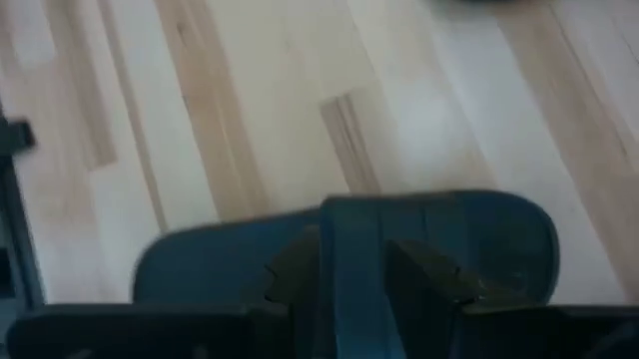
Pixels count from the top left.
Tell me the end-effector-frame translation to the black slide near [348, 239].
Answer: right 0.2 centimeters, then down 2.2 centimeters, then forward 3.5 centimeters
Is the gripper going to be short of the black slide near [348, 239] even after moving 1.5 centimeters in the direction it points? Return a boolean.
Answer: true
